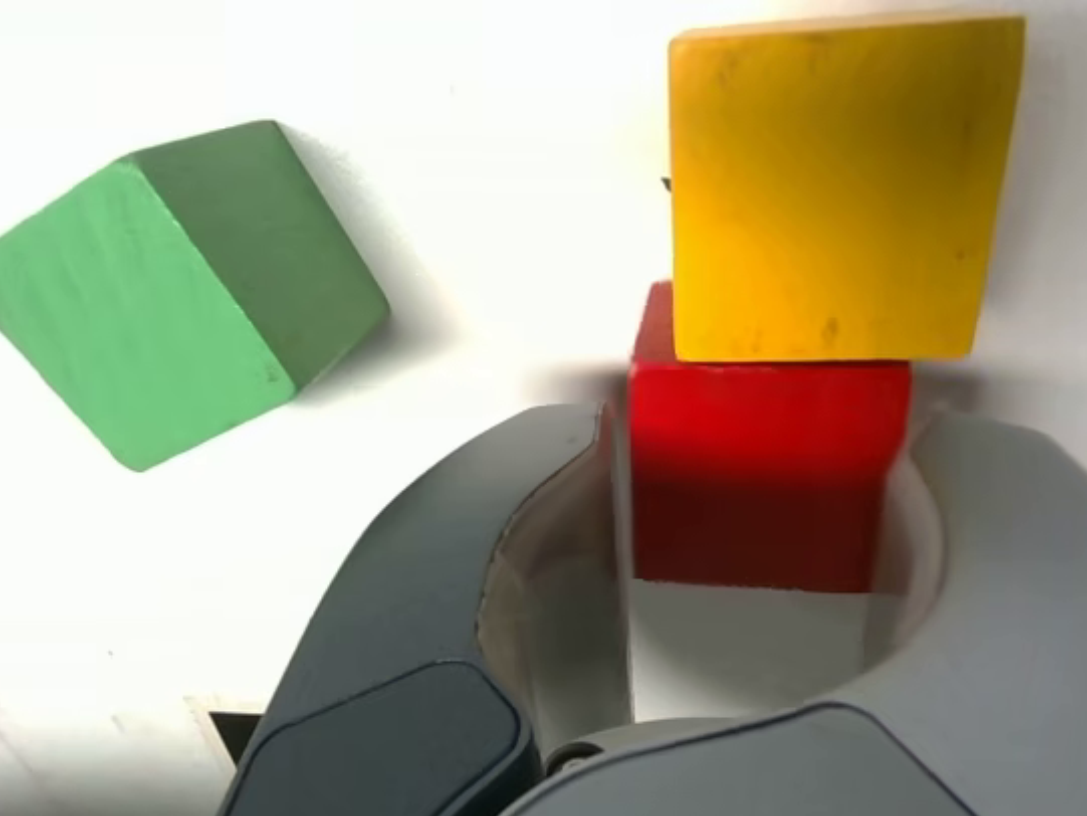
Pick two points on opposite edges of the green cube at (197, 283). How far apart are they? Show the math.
Actual span: about 5.5 cm
Edges: (45, 381), (325, 201)
Span in the image = sqrt((325 - 45)^2 + (381 - 201)^2) = 333 px
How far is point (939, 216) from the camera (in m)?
0.096
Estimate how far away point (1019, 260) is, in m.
0.135
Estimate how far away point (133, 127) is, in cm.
14.2
